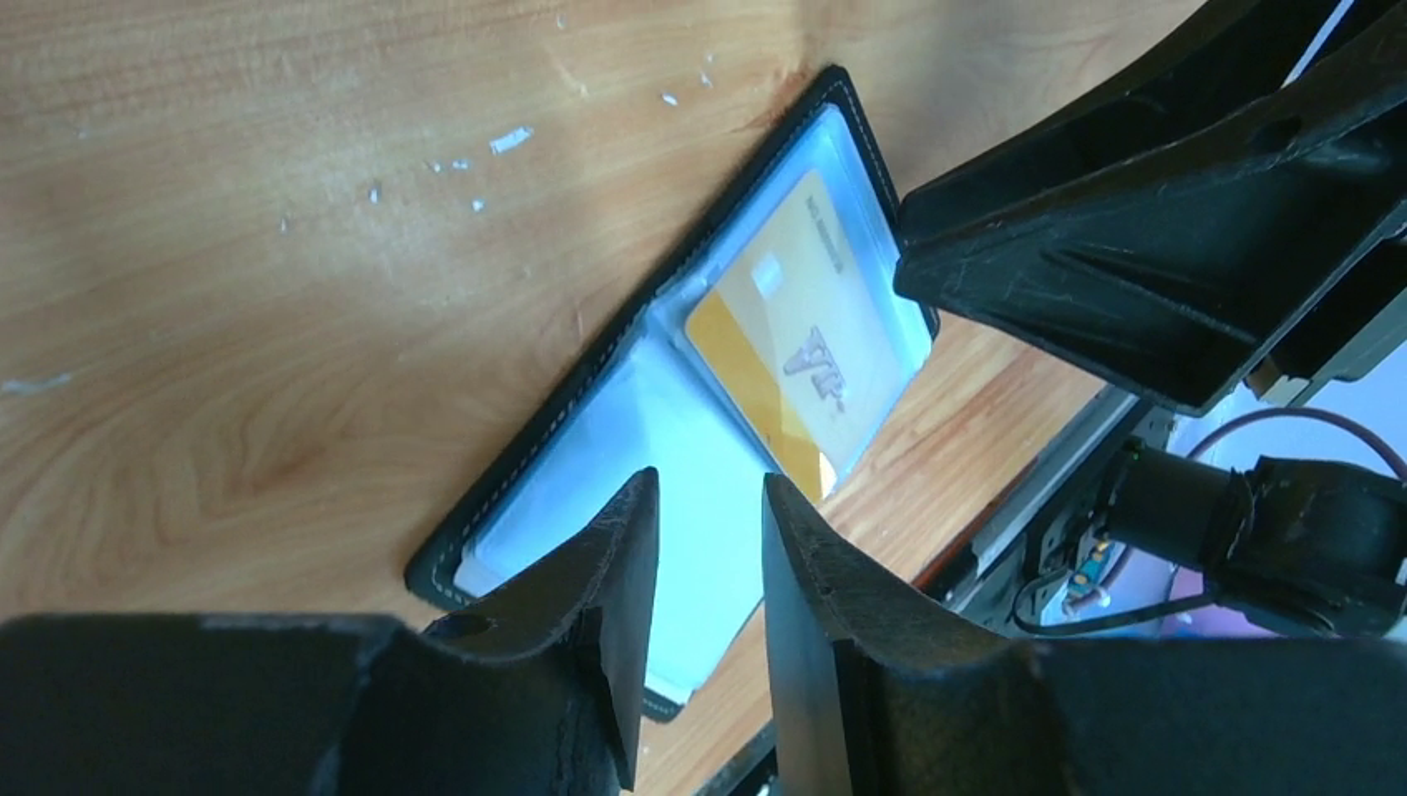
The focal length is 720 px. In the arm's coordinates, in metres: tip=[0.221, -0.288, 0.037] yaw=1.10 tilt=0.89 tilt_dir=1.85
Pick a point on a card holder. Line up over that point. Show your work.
Card holder: pixel (637, 368)
Spot straight below the gripper: (642, 455)
Error right in the image ≈ -0.001 m
Error up in the image ≈ 0.021 m
Image right, in the arm's axes = (cos(yaw), sin(yaw)) = (cos(1.10), sin(1.10)) = (0.454, 0.891)
Image up, in the arm's axes = (-sin(yaw), cos(yaw)) = (-0.891, 0.454)
Move = error right × image right + error up × image up = -0.001 × (0.454, 0.891) + 0.021 × (-0.891, 0.454) = (-0.019, 0.009) m
Goal = tip + move = (0.221, -0.288) + (-0.019, 0.009) = (0.202, -0.279) m
Distance to move = √((-0.019)² + 0.009²) = 0.021 m
Lined up to begin with (within 0.02 m)? 0.021 ≥ 0.02, so no
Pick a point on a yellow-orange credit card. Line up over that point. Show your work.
Yellow-orange credit card: pixel (783, 327)
Spot straight below the gripper: (642, 455)
Error right in the image ≈ 0.043 m
Error up in the image ≈ 0.024 m
Image right, in the arm's axes = (cos(yaw), sin(yaw)) = (cos(1.10), sin(1.10)) = (0.454, 0.891)
Image up, in the arm's axes = (-sin(yaw), cos(yaw)) = (-0.891, 0.454)
Move = error right × image right + error up × image up = 0.043 × (0.454, 0.891) + 0.024 × (-0.891, 0.454) = (-0.002, 0.049) m
Goal = tip + move = (0.221, -0.288) + (-0.002, 0.049) = (0.219, -0.239) m
Distance to move = √((-0.002)² + 0.049²) = 0.049 m
Lined up to begin with (within 0.02 m)? 0.049 ≥ 0.02, so no
